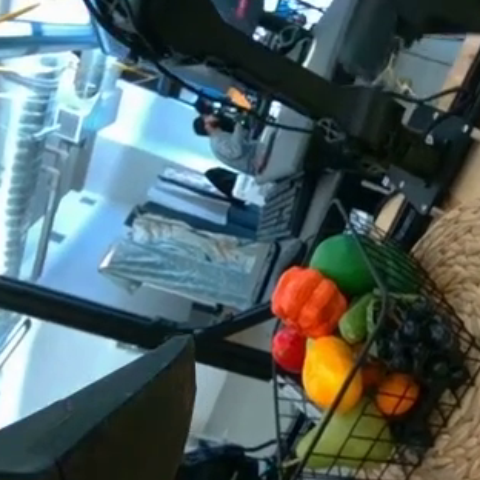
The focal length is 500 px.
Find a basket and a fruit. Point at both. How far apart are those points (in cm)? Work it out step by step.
Basket: at (360, 445), depth ≈ 46.0 cm
Fruit: at (310, 303), depth ≈ 49.9 cm
Difference in the image plane ≈ 13.7 cm
Depth difference = 49.9 − 46.0 = 3.9 cm
Distance = √(difference in the image plane² + depth difference²) = √(13.7² + 3.9²) = 14.2 cm
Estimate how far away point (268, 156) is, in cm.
129.2
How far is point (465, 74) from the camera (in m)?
0.703
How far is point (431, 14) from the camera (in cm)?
25.8
